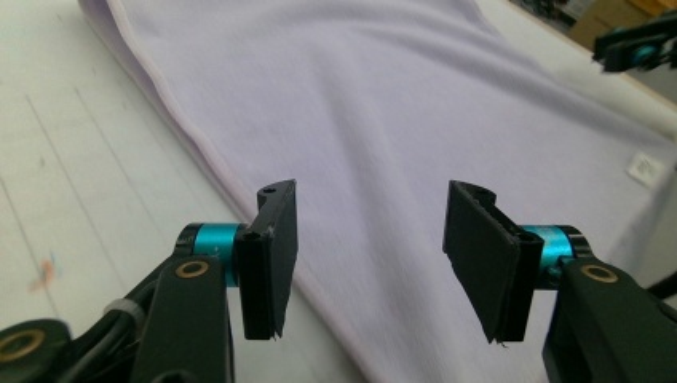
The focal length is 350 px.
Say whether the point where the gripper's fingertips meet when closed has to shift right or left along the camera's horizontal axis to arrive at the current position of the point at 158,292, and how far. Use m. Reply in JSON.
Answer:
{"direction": "left", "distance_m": 0.041}

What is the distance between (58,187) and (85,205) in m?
0.014

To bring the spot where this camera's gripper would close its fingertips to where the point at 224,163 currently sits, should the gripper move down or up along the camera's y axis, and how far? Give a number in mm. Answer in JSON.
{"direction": "up", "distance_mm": 21}

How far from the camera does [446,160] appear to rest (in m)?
0.224

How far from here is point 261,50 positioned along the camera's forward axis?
9.60 inches

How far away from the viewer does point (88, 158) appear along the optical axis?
0.505 ft

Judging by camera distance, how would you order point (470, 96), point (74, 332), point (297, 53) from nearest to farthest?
point (74, 332)
point (297, 53)
point (470, 96)

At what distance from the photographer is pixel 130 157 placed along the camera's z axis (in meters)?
0.160

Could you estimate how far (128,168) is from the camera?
0.156 m

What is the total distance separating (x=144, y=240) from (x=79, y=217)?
0.027 m

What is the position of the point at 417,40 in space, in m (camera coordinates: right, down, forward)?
(0.074, -0.142, 0.324)

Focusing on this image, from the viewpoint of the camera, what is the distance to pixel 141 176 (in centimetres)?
15.6

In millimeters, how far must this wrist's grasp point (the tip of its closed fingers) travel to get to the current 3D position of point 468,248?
35

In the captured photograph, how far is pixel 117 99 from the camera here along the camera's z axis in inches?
7.09

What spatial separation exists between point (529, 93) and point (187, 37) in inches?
11.42

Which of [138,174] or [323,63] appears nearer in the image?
[138,174]

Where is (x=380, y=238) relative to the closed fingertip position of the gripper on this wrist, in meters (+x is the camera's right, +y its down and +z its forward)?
(0.011, 0.016, 0.057)

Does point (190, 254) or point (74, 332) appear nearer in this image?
point (190, 254)

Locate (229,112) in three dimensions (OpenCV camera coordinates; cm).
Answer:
(-6.2, -4.5, 19.7)

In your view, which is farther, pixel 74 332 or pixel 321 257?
pixel 321 257

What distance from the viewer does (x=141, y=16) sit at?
9.09 inches

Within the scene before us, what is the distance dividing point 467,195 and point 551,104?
28.8cm

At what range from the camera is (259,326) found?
0.245 feet

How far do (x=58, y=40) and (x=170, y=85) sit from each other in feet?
0.222

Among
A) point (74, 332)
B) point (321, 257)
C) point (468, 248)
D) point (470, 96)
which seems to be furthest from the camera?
point (470, 96)

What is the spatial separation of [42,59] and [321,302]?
19.4 centimetres

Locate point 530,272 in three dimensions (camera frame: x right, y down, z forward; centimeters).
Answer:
(3.9, 1.7, 7.1)
